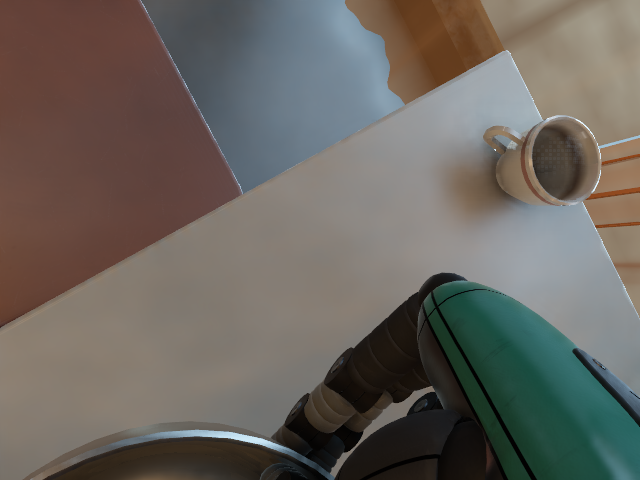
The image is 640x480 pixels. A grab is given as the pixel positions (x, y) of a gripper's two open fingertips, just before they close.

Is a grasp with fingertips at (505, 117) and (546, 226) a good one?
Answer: Yes

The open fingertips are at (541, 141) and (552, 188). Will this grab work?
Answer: No

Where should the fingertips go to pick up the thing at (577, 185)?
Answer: [[514, 113], [542, 225]]

